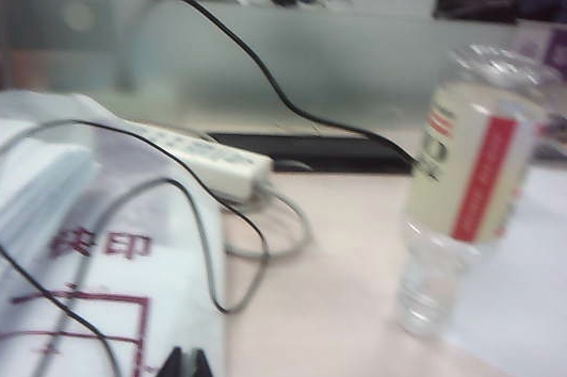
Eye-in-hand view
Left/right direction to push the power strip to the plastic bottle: right.
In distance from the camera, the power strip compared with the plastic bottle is farther.
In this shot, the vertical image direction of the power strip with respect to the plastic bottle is down.
